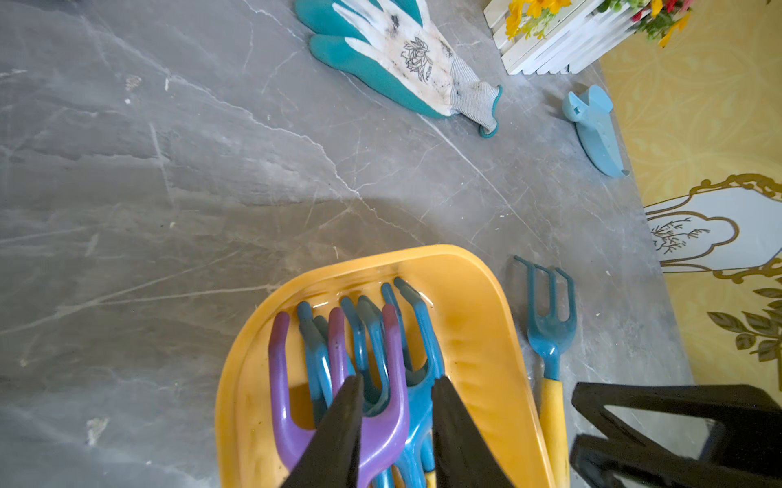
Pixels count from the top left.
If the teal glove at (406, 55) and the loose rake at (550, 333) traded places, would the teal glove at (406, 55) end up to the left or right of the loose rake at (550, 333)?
Right
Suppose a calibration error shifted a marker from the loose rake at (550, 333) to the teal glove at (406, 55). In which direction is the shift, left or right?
Left
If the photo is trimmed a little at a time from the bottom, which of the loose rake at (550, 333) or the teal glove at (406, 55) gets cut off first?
The loose rake
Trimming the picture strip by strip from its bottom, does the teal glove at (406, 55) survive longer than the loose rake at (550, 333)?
Yes
